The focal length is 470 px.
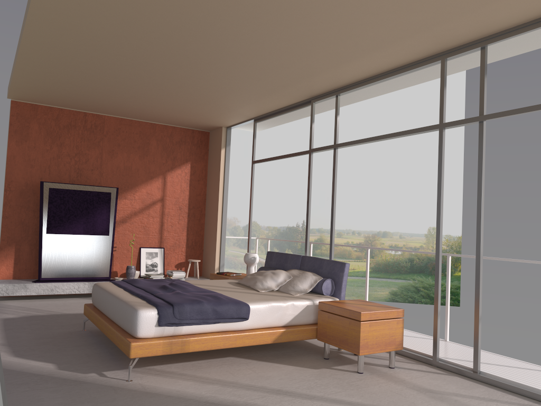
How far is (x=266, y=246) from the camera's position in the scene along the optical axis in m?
25.7

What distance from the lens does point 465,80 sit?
24.8m

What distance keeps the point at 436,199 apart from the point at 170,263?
19.0m

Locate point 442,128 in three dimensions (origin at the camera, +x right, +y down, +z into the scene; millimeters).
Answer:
(1735, -749, 4726)

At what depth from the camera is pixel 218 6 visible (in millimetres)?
4015

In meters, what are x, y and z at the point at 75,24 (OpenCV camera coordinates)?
(-1.89, -1.72, 4.52)

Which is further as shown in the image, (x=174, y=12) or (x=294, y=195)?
(x=294, y=195)

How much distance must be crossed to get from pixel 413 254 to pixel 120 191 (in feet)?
63.5

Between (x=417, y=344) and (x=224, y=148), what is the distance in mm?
5174

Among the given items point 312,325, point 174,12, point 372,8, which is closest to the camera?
point 372,8

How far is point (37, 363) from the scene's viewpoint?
4.14m

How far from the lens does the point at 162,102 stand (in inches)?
287

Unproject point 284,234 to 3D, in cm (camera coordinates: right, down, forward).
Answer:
(76, 172, 2559)

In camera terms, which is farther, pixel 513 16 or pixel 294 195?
pixel 294 195

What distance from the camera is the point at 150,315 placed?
13.0ft

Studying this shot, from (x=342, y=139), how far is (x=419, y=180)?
182 inches

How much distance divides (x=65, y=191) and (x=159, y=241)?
1964 millimetres

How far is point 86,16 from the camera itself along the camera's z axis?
4325mm

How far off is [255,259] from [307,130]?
19749 mm

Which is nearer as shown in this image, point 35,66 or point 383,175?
point 35,66

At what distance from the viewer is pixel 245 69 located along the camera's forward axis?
5590mm

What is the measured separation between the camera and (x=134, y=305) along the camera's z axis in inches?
161

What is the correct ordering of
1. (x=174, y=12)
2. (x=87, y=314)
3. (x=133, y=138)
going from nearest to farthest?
(x=174, y=12) < (x=87, y=314) < (x=133, y=138)
